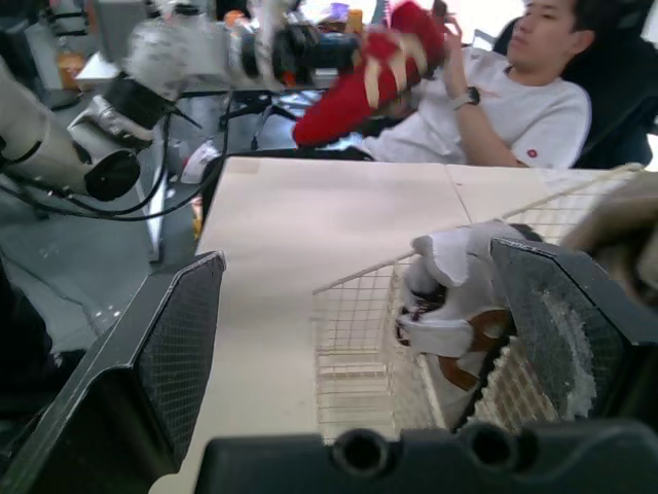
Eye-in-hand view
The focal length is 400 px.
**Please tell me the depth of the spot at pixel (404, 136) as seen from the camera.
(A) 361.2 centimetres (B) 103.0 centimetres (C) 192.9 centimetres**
(B)

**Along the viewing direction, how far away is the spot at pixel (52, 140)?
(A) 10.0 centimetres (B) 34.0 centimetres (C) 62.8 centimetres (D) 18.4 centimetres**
(B)

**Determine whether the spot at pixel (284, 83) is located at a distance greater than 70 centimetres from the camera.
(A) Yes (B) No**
(B)

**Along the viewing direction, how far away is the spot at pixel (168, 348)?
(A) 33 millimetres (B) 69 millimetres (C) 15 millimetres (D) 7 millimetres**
(B)

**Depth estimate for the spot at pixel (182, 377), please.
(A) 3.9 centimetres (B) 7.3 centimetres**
(B)

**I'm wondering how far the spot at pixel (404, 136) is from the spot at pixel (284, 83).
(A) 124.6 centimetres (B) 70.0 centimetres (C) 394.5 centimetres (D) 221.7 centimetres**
(B)

